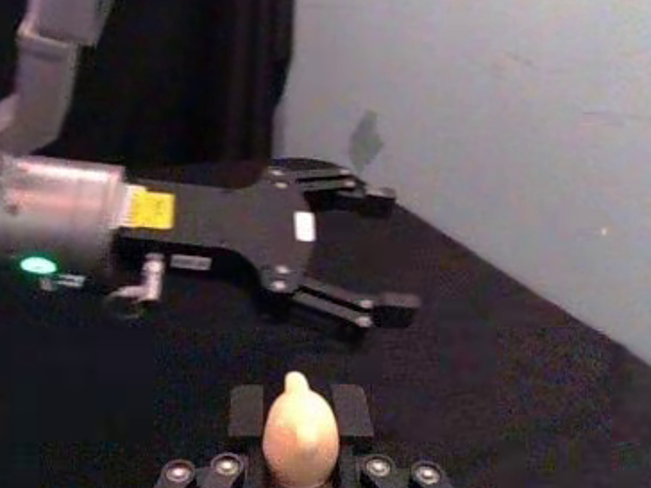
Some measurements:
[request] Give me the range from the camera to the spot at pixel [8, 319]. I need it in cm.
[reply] 48.1 cm
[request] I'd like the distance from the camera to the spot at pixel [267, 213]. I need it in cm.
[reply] 35.7 cm
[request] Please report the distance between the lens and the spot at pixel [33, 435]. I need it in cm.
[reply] 38.4 cm
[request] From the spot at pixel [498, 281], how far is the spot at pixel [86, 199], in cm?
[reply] 40.0 cm
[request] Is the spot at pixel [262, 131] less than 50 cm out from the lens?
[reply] no
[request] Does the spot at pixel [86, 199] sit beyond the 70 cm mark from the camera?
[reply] no
